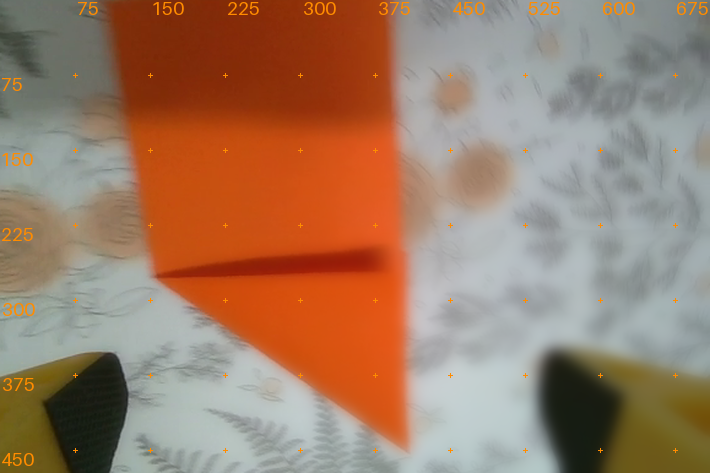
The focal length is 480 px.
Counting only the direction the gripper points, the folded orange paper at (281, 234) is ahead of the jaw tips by 9 centimetres.
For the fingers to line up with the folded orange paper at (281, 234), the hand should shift 2 centimetres left.
